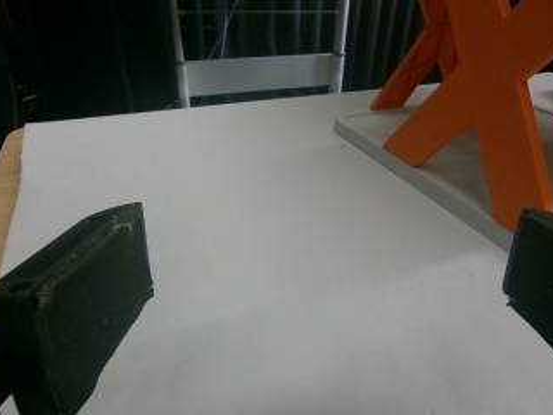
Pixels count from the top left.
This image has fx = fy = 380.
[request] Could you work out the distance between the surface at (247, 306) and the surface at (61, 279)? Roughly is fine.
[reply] about 11 centimeters
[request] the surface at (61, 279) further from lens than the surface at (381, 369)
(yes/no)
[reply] no
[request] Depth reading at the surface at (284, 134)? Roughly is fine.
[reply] about 34 centimeters
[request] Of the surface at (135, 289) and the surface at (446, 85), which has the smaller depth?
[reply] the surface at (135, 289)
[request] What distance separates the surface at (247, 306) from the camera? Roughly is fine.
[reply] about 17 centimeters
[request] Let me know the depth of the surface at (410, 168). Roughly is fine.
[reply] about 26 centimeters
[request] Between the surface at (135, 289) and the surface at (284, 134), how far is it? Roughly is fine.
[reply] about 27 centimeters
